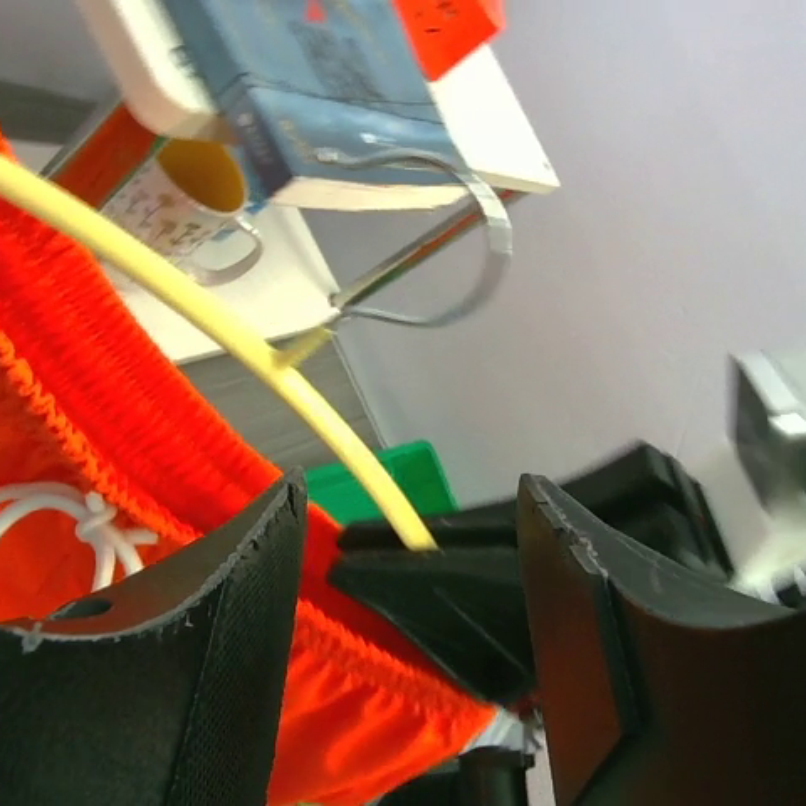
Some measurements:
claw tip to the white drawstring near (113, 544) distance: 0.125 meters
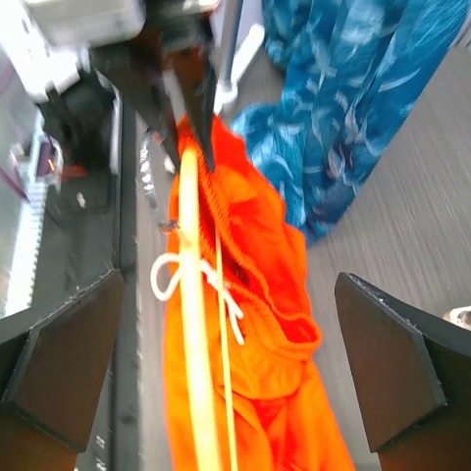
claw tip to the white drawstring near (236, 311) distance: 0.280 meters
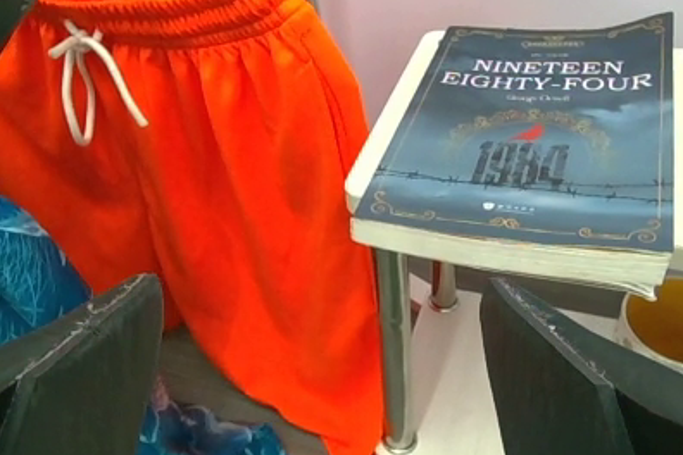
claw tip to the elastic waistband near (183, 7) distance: 0.321 meters
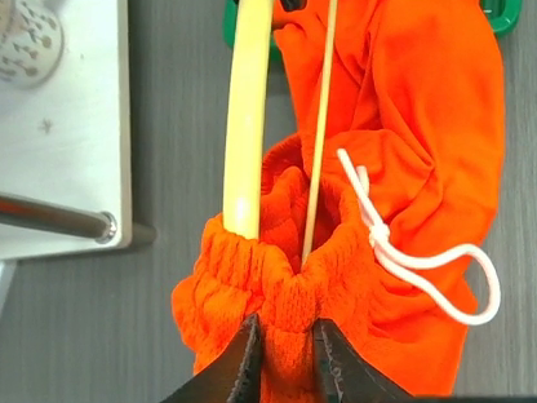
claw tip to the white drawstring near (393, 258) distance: 0.135 meters
